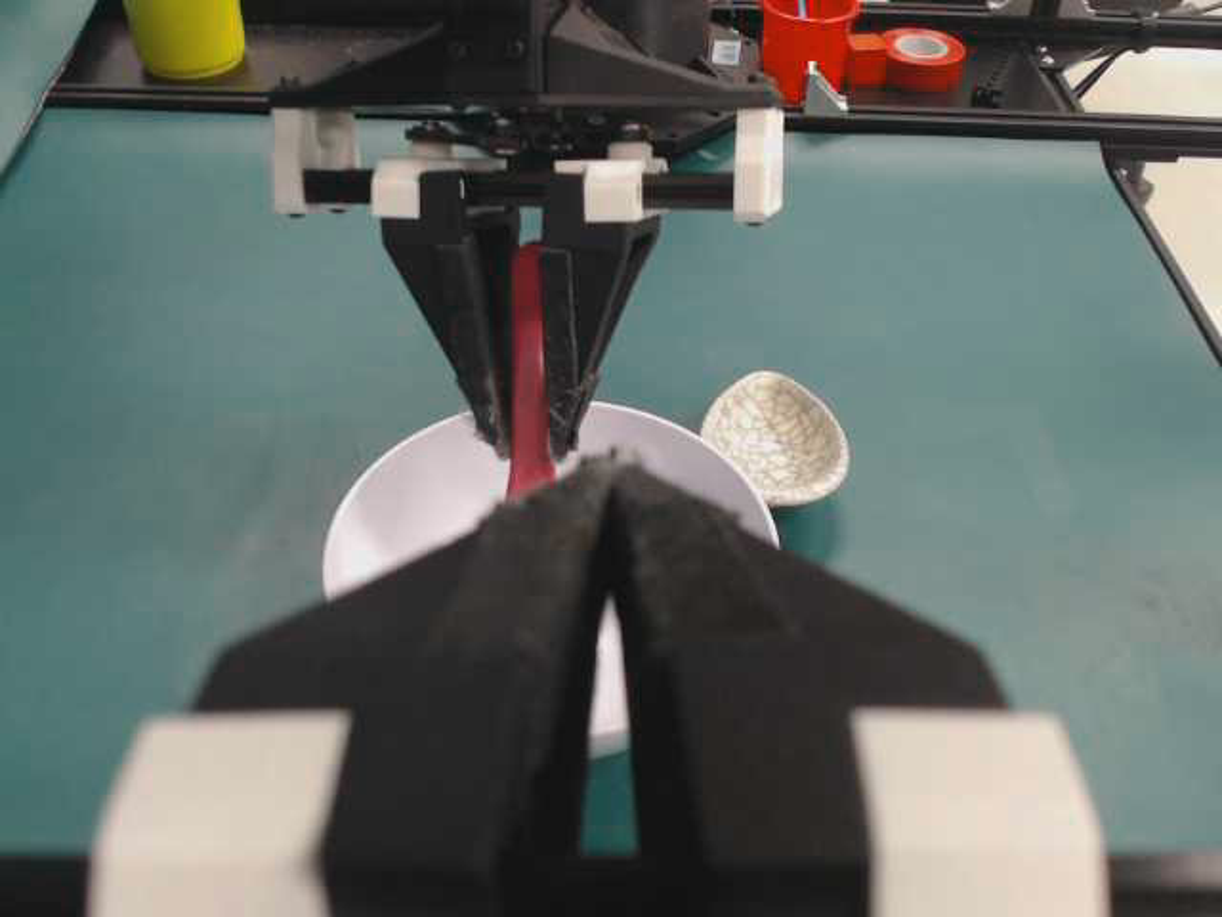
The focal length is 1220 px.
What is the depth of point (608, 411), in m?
0.49
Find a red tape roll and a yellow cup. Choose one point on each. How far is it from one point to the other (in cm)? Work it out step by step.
Red tape roll: pixel (927, 56), depth ≈ 85.0 cm
Yellow cup: pixel (186, 33), depth ≈ 78.6 cm
Difference in the image plane ≈ 49.9 cm
Depth difference = 85.0 - 78.6 = 6.4 cm
Straight-line distance = sqrt(difference in the image plane^2 + depth difference^2) = sqrt(49.9^2 + 6.4^2) = 50.3 cm
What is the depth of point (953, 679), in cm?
6.7
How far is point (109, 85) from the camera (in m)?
0.78
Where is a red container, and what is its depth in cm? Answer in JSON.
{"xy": [806, 41], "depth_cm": 80.5}
